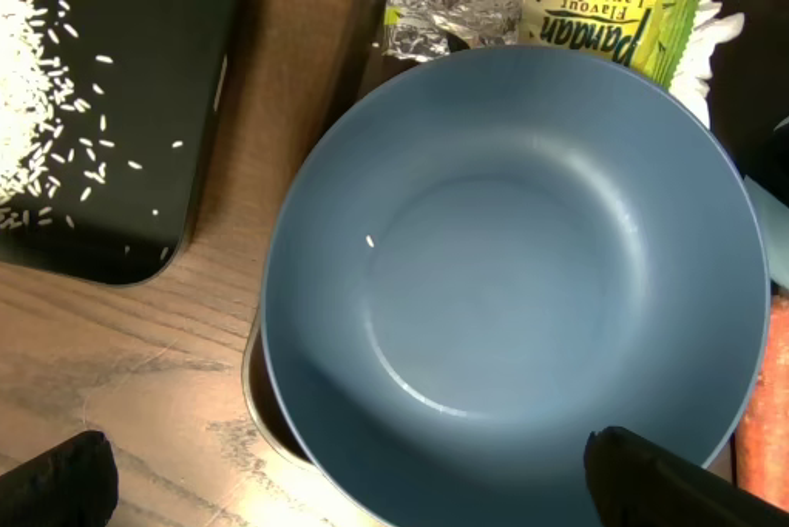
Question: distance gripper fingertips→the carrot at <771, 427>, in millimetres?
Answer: 242 mm

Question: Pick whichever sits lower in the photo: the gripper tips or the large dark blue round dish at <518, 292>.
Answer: The gripper tips

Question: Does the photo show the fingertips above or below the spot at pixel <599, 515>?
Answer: Above

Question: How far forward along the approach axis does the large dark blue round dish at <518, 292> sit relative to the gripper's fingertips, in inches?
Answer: 6 in

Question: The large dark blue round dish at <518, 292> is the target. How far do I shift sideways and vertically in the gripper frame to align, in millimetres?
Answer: Right 82 mm, down 40 mm

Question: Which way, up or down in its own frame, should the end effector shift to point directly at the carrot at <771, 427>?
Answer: Down

